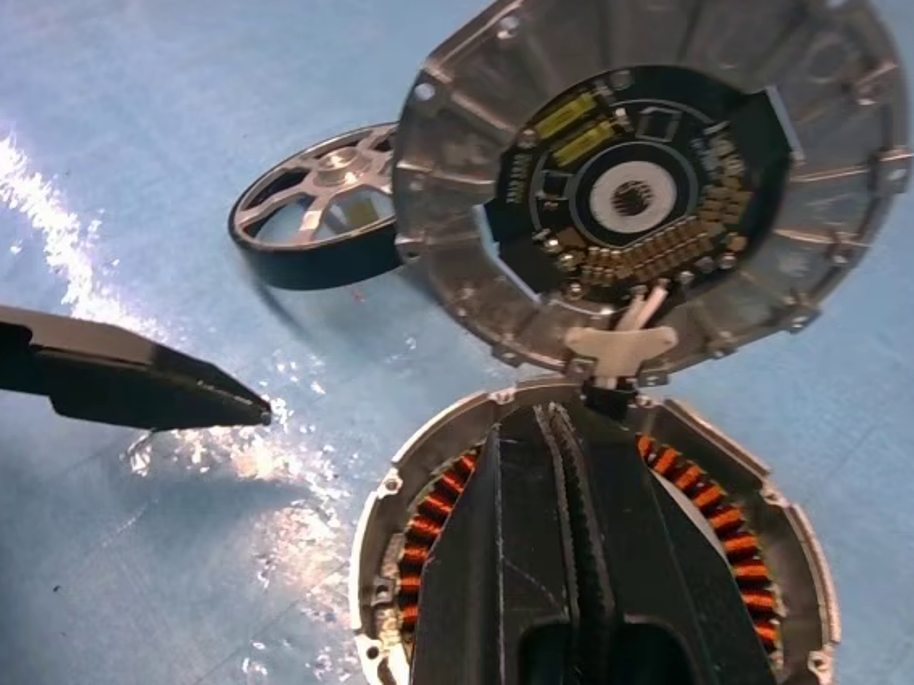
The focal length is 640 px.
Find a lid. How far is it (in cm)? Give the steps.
Location: (658, 166)
Opposite edges: (394, 174), (909, 174)
Size in the image = 909 − 394 = 515 px
Real size ≈ 9.3 cm
Distance = focal length × real size / size in the image = 640 × 9.3 / 515 = 11.6 cm
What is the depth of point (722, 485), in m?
0.153
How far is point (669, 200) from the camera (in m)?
0.127
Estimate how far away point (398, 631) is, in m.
0.131
